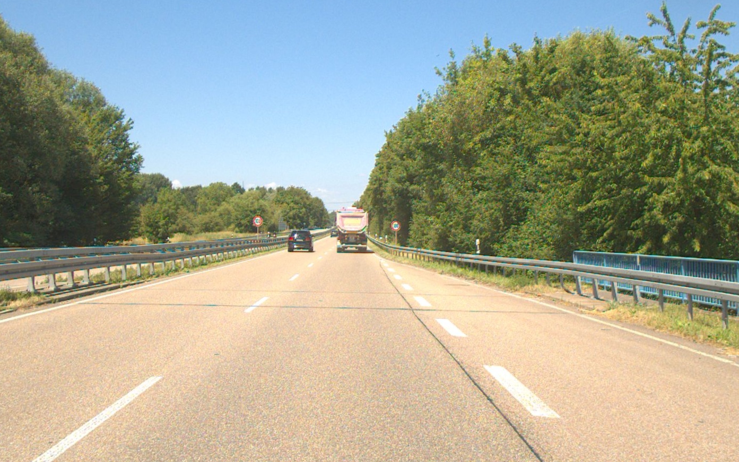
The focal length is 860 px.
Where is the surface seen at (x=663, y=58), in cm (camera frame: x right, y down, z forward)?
(891, -498, 2619)

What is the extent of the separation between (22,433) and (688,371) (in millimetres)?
7745

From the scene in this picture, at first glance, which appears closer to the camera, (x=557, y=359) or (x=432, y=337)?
(x=557, y=359)

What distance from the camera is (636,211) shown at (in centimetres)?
2728

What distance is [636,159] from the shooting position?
1057 inches

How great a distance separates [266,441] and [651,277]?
13296mm

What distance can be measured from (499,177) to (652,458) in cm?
2767

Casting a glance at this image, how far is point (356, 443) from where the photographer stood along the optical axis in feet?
21.5

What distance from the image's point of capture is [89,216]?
77.4 metres

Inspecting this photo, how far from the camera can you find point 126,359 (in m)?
10.3

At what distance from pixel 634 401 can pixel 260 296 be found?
45.6 ft

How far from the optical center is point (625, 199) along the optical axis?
26.6m

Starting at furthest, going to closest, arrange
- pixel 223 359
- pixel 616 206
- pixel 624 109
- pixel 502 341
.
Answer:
pixel 616 206 > pixel 624 109 > pixel 502 341 > pixel 223 359

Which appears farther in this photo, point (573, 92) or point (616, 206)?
point (573, 92)

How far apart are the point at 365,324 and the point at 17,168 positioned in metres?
47.1

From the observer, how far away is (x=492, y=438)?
6.60m

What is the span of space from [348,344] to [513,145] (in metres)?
26.2

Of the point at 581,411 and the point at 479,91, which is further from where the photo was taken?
the point at 479,91

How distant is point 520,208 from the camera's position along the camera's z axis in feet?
114

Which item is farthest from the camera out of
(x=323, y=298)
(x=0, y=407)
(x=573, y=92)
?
(x=573, y=92)

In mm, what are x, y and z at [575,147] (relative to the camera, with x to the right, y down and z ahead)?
(6584, -2527, 27521)

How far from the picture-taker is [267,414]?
7345 mm

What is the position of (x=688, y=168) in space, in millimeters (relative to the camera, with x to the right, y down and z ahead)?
(9125, -1710, 24714)
